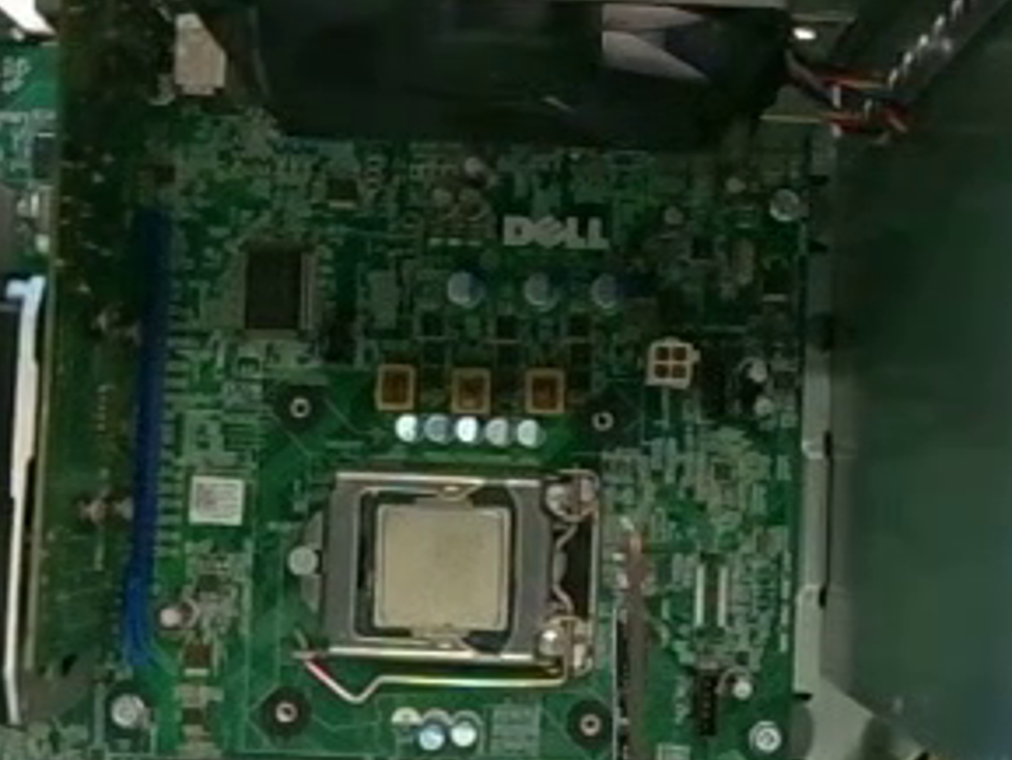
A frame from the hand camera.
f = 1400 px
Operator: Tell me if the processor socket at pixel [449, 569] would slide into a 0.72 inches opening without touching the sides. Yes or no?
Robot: no
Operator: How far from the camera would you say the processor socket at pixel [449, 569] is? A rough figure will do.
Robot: around 13 inches
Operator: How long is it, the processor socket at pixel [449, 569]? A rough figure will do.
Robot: around 3 inches
